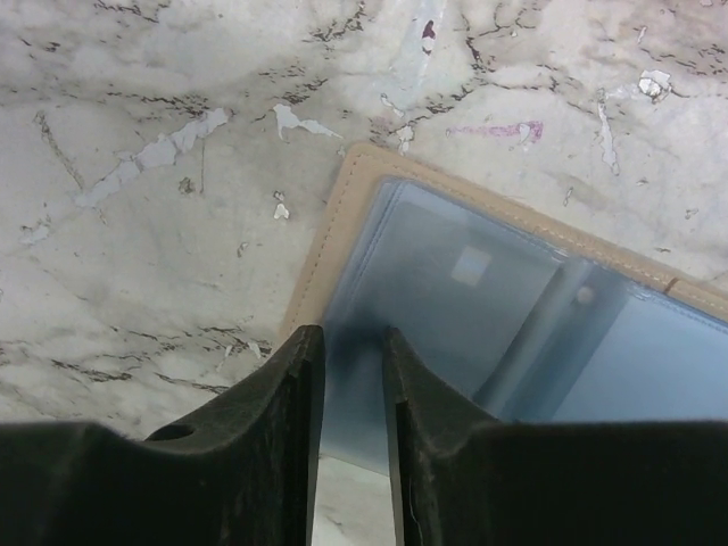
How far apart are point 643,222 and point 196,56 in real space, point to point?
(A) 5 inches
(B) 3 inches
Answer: A
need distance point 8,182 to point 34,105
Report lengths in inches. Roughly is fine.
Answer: 1 inch
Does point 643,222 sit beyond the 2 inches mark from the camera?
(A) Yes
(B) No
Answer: A
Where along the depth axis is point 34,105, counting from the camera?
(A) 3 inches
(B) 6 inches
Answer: B
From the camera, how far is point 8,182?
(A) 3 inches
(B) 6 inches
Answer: B
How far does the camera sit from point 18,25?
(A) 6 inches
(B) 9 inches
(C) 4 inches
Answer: A
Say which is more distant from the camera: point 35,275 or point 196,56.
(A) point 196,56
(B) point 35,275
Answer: B
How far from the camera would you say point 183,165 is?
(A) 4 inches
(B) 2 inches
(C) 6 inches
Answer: C
